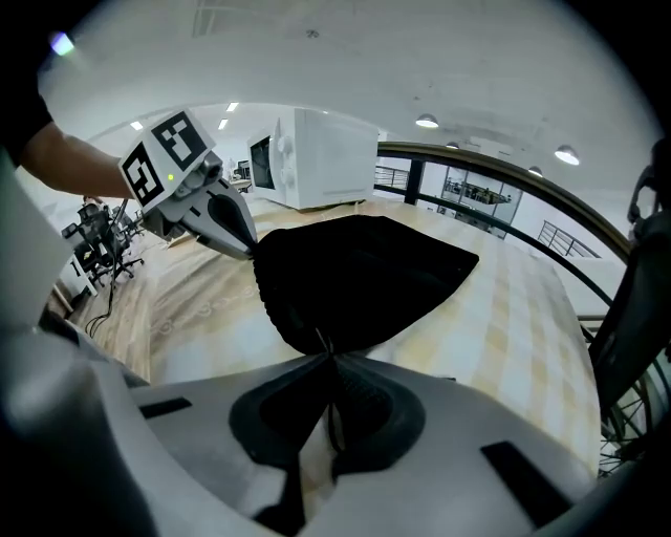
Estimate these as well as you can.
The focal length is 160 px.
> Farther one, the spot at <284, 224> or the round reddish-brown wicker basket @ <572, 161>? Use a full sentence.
I don't see the round reddish-brown wicker basket anywhere in the frame.
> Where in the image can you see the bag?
<356, 273>
